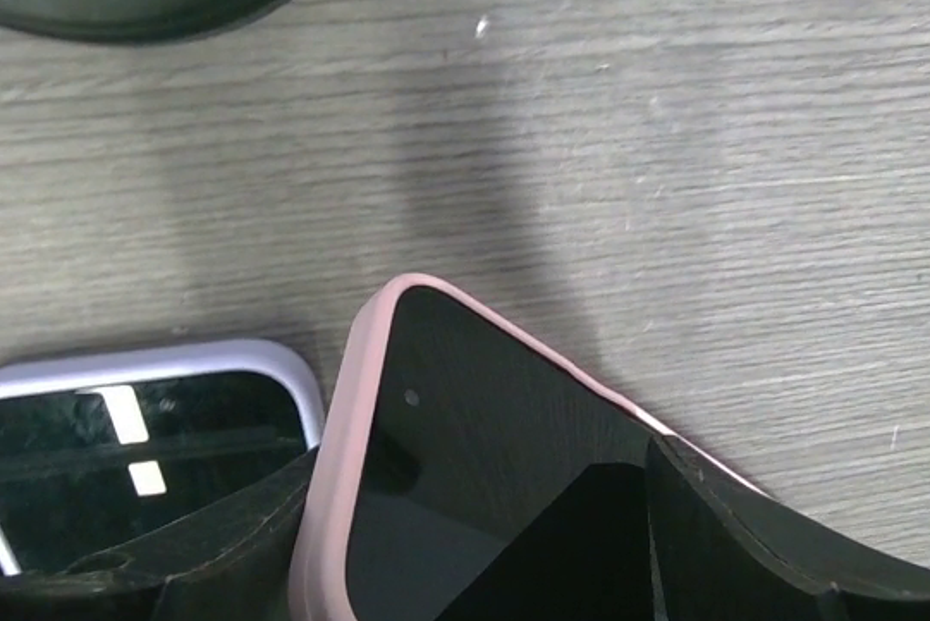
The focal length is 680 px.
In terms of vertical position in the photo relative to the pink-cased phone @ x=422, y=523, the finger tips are further up.
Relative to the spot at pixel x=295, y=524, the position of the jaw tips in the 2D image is higher.
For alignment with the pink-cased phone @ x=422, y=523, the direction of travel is left.
